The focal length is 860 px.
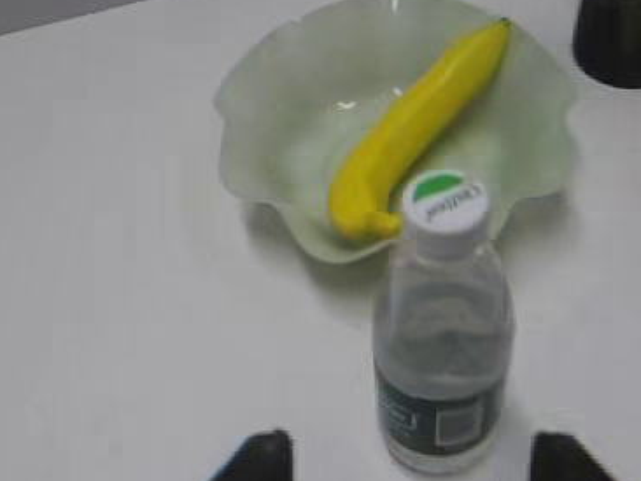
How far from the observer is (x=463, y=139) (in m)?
0.537

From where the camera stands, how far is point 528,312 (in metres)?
0.456

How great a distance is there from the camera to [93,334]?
474mm

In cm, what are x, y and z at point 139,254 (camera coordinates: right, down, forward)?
(-10.4, 0.8, 50.7)

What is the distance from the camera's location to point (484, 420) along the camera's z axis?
14.35 inches

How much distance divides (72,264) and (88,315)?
3.8 cm

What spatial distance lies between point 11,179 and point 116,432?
0.654 feet

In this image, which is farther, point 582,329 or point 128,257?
point 128,257

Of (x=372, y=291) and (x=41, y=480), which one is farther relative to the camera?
(x=372, y=291)

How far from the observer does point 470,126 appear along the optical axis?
0.538 m

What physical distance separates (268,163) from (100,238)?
107 mm

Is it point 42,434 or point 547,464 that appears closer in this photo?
point 547,464

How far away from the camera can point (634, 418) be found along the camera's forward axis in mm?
413

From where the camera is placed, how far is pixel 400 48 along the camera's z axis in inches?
21.88

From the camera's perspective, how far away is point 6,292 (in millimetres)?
498

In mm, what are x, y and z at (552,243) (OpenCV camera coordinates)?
(133, 2, 484)

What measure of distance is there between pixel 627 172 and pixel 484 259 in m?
0.243

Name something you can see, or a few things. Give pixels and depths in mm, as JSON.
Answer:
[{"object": "bottle", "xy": [440, 338], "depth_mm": 323}]
